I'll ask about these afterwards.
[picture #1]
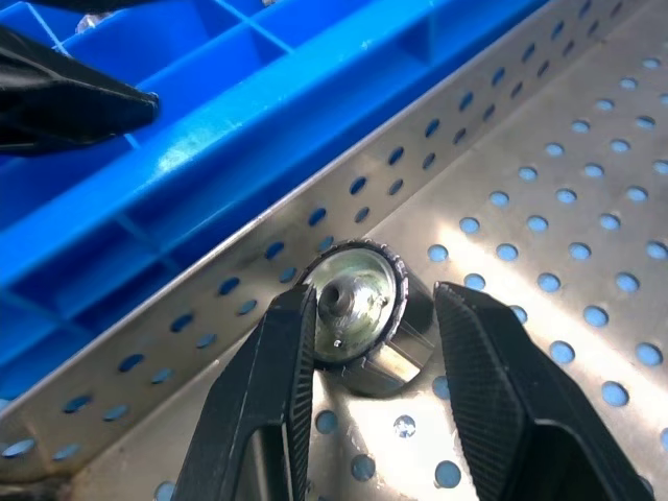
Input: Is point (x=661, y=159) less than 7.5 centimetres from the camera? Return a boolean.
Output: false
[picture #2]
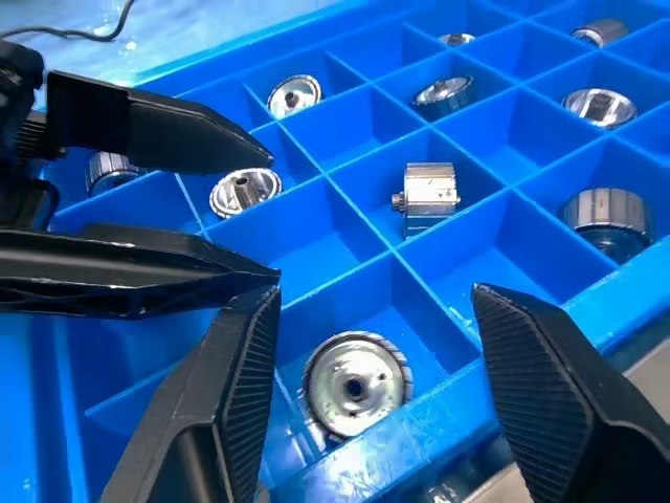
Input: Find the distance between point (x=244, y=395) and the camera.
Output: 7.0 centimetres
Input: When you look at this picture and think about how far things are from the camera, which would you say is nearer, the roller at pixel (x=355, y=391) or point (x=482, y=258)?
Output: the roller at pixel (x=355, y=391)
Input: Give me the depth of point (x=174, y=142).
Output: 15.2 centimetres
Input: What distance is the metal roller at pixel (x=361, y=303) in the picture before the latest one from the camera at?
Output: 10.2 centimetres
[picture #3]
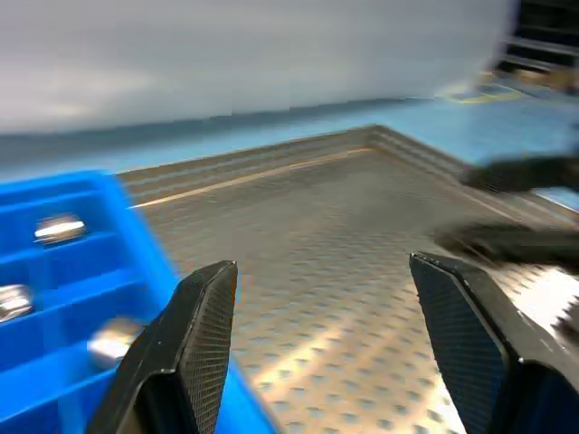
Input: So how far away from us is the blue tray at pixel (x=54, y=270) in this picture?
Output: 24.0 centimetres
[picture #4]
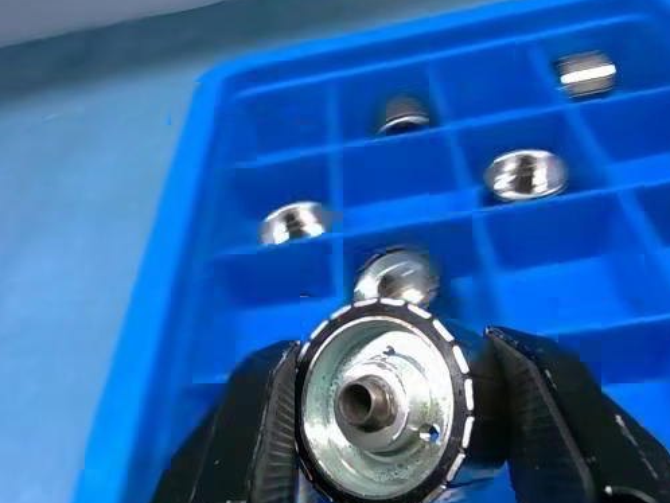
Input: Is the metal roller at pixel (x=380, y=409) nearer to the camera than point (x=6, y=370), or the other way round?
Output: the metal roller at pixel (x=380, y=409)
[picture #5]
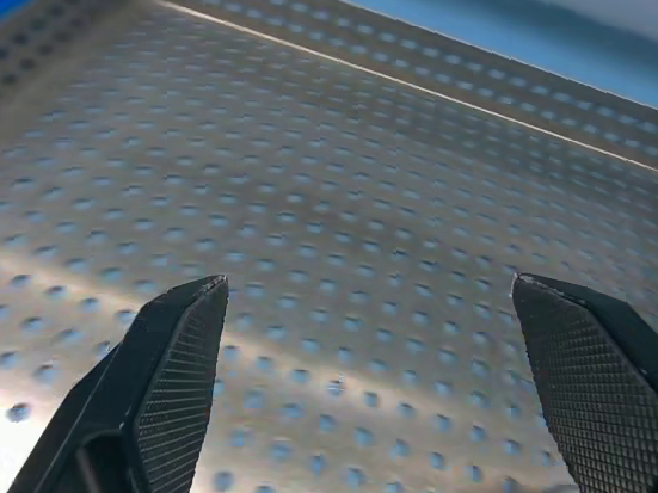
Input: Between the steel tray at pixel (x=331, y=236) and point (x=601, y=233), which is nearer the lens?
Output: the steel tray at pixel (x=331, y=236)
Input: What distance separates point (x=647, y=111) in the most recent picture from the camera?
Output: 34.6 centimetres
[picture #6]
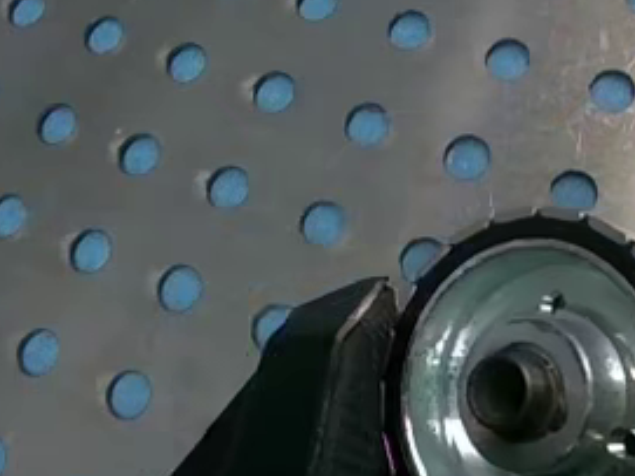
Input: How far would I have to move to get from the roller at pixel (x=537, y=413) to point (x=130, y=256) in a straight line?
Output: 6.6 centimetres
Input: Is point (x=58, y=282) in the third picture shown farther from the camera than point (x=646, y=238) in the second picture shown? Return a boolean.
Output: true
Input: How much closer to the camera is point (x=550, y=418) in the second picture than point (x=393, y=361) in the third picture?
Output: 19.8 centimetres
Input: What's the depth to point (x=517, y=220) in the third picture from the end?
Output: 19.4 centimetres
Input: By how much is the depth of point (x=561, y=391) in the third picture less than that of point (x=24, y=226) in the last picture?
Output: 8.5 centimetres
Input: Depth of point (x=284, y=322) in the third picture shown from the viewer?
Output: 28.7 centimetres
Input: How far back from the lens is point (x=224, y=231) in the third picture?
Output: 38.8 centimetres
